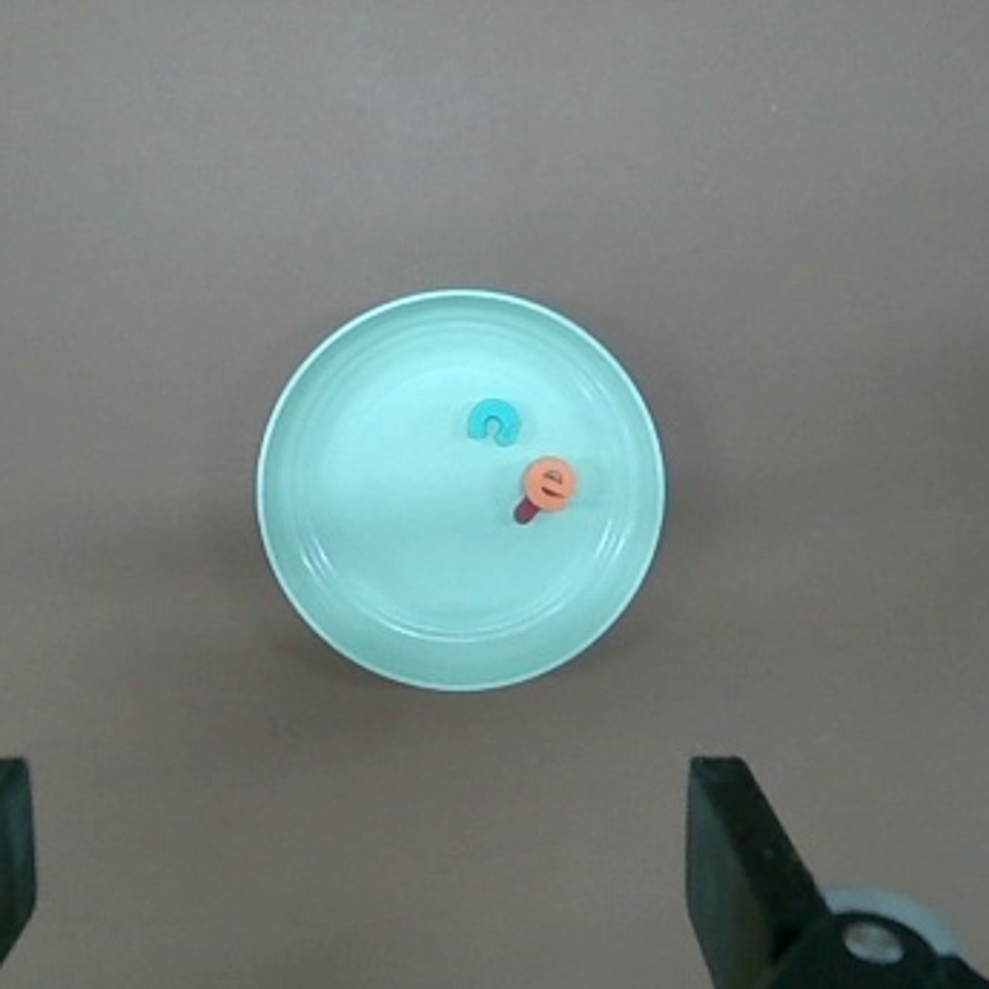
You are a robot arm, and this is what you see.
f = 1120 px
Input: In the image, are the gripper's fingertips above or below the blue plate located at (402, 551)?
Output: Below.
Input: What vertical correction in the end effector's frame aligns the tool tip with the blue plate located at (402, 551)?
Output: Down by 6.7 centimeters.
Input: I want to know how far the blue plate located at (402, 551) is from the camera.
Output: 55.9 centimeters.
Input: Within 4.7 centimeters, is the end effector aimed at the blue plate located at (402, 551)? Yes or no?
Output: No.
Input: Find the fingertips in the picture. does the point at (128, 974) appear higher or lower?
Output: Lower.
